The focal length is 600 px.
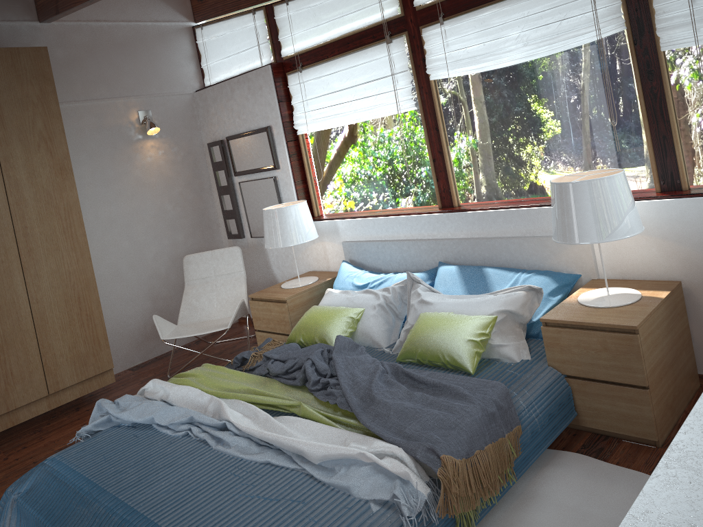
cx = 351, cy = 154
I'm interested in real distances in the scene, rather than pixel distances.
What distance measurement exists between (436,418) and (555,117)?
6.06ft

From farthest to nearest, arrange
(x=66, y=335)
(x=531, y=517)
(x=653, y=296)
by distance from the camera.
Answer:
(x=66, y=335) > (x=653, y=296) > (x=531, y=517)

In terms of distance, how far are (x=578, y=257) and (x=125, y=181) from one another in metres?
3.63

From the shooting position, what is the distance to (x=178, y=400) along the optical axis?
9.86 ft

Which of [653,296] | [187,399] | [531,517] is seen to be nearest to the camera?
[531,517]

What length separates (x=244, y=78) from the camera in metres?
5.01

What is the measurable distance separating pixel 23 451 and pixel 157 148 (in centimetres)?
250

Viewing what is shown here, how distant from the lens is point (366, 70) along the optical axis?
13.8 feet

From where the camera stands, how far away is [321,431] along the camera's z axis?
239 cm

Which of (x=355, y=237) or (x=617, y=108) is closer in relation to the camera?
(x=617, y=108)

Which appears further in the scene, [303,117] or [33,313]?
[303,117]

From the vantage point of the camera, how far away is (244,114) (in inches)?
200

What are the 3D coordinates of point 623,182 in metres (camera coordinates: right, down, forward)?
(1.21, 0.12, 2.67)

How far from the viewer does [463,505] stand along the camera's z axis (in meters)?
2.00

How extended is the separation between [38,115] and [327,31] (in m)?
2.08

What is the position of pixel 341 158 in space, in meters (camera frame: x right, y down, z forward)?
(-0.08, 0.03, 4.56)

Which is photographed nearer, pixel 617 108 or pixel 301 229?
pixel 617 108

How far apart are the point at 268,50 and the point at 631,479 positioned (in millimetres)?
3803

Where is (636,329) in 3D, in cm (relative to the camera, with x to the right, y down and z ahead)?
(115, 70, 242)

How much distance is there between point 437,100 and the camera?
12.7 ft

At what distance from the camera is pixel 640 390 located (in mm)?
2448

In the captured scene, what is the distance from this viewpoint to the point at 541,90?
337cm

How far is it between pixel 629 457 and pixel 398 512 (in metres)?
1.10
